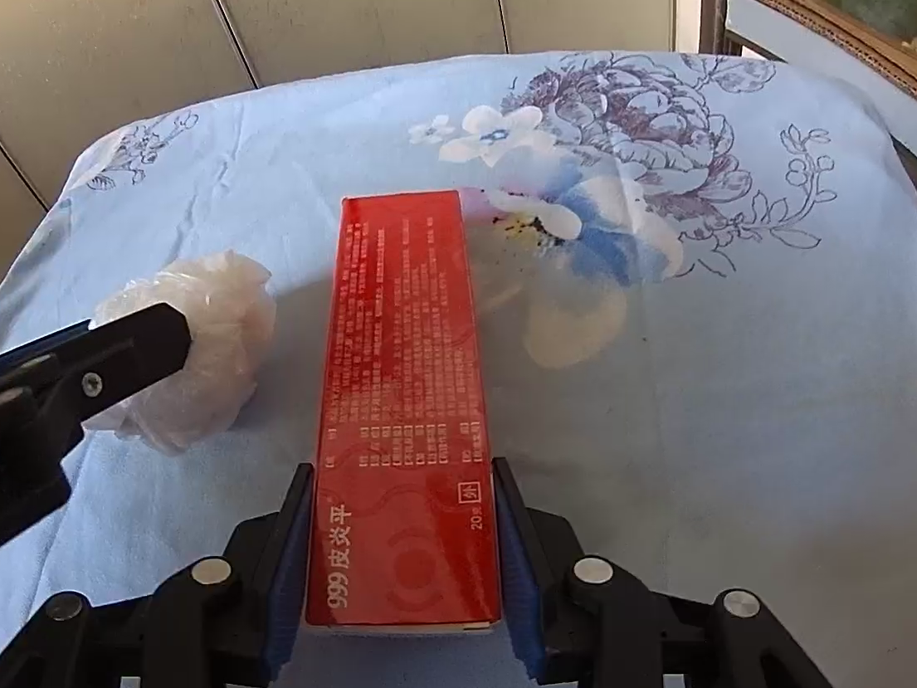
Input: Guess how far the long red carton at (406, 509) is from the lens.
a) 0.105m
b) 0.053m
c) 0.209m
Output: a)
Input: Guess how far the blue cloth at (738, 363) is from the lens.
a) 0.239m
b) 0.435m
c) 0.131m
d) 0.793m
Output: c)
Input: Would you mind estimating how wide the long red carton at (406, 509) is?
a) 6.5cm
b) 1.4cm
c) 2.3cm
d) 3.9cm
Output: d)
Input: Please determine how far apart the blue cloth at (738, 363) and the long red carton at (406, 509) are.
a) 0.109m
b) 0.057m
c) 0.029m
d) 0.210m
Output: a)
